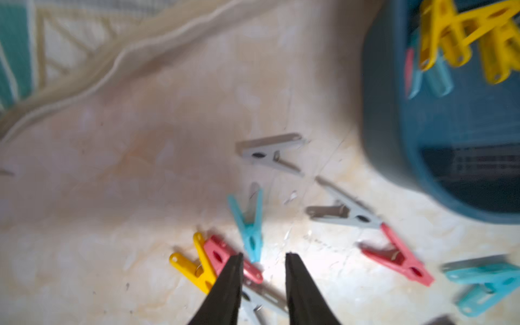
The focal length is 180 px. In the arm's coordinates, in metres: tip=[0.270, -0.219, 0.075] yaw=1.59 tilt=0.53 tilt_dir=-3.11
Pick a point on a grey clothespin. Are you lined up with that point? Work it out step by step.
Grey clothespin: at (349, 213)
Spot straight below the gripper: (262, 228)
Offset right in the image: about 0.070 m
Offset up in the image: about 0.013 m
Image right, in the arm's axes = (cos(yaw), sin(yaw)) = (cos(1.59), sin(1.59)) = (-0.019, 1.000)
Image up, in the arm's axes = (-sin(yaw), cos(yaw)) = (-1.000, -0.019)
Move = offset right * image right + offset up * image up = 0.070 * (-0.019, 1.000) + 0.013 * (-1.000, -0.019) = (-0.014, 0.070) m
New position = tip + move = (0.270, -0.219) + (-0.014, 0.070) = (0.256, -0.149) m
Distance to move = sqrt((-0.014)^2 + 0.070^2) = 0.071 m
Lined up (within 0.02 m)? 0.071 >= 0.02, so no
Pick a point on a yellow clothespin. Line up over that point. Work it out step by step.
Yellow clothespin: at (201, 274)
Spot straight below the gripper: (262, 228)
Offset right in the image: about -0.051 m
Offset up in the image: about -0.034 m
Image right, in the arm's axes = (cos(yaw), sin(yaw)) = (cos(1.59), sin(1.59)) = (-0.019, 1.000)
Image up, in the arm's axes = (-sin(yaw), cos(yaw)) = (-1.000, -0.019)
Move = offset right * image right + offset up * image up = -0.051 * (-0.019, 1.000) + (-0.034) * (-1.000, -0.019) = (0.035, -0.050) m
New position = tip + move = (0.270, -0.219) + (0.035, -0.050) = (0.305, -0.269) m
Distance to move = sqrt(0.035^2 + (-0.050)^2) = 0.061 m
Lined up already (within 0.02 m)? 0.061 >= 0.02, so no
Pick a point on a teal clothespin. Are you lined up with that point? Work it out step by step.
Teal clothespin: at (477, 300)
Spot straight below the gripper: (262, 228)
Offset right in the image: about 0.178 m
Offset up in the image: about -0.056 m
Image right, in the arm's axes = (cos(yaw), sin(yaw)) = (cos(1.59), sin(1.59)) = (-0.019, 1.000)
Image up, in the arm's axes = (-sin(yaw), cos(yaw)) = (-1.000, -0.019)
Move = offset right * image right + offset up * image up = 0.178 * (-0.019, 1.000) + (-0.056) * (-1.000, -0.019) = (0.053, 0.179) m
New position = tip + move = (0.270, -0.219) + (0.053, 0.179) = (0.323, -0.040) m
Distance to move = sqrt(0.053^2 + 0.179^2) = 0.187 m
Lined up (within 0.02 m)? 0.187 >= 0.02, so no
